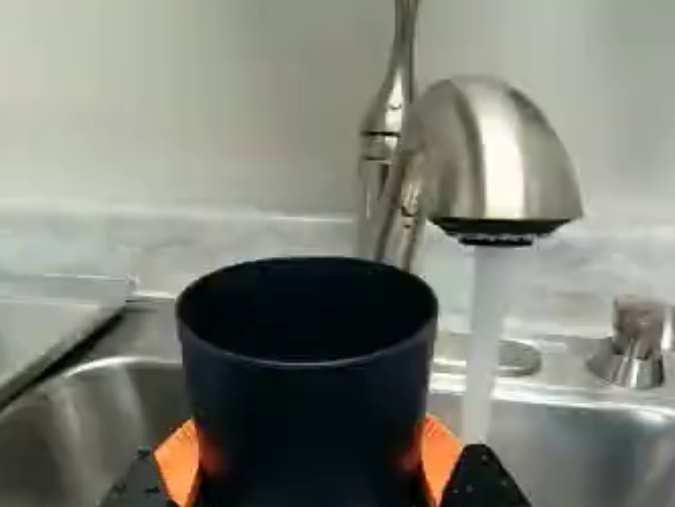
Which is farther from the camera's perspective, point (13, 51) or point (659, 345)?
point (13, 51)

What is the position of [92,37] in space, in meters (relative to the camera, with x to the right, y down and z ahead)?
(-0.230, -0.198, 0.481)

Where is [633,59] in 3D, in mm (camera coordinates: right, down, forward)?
(233, -149, 431)

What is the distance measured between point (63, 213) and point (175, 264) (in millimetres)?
133

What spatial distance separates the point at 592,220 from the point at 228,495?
43.4 centimetres

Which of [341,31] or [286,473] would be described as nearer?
[286,473]

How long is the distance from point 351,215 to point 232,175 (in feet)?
0.42

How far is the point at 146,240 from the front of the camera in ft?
1.67

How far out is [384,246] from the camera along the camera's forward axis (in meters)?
0.35

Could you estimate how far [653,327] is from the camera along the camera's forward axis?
1.194 feet

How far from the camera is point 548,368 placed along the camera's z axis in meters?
0.40

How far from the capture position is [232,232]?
0.50 meters

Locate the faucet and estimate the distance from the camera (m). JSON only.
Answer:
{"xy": [499, 159], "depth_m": 0.171}

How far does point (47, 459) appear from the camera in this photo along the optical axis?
35.0 centimetres

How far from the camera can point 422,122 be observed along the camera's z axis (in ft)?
0.68

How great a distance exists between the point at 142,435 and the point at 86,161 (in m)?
0.29

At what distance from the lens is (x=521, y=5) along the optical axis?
1.414ft
